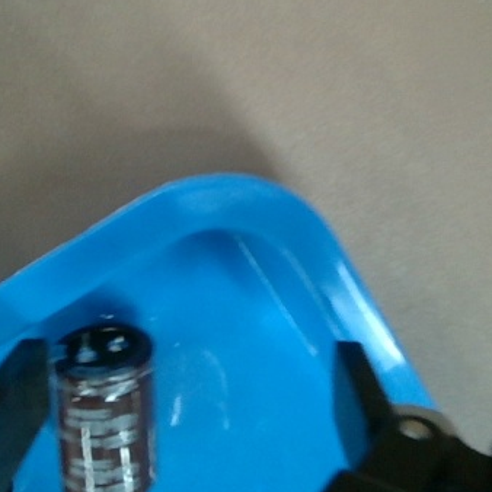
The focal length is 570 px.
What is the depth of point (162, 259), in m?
0.172
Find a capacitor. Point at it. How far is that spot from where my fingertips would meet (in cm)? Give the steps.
Where the fingertips would meet: pixel (190, 378), depth: about 16.4 cm
Capacitor: pixel (105, 418), depth: about 14.8 cm
Forward = object depth - fingertip depth = 14.8 - 16.4 = -1.6 cm
Right of the fingertips: about -2.1 cm
Down from the fingertips: about 0.5 cm
Total distance = sqrt(forward^2 + right^2 + down^2) = sqrt((-1.6)^2 + (-2.1)^2 + 0.5^2) = 2.7 cm
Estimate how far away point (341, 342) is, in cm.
14.9
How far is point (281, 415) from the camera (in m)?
0.191
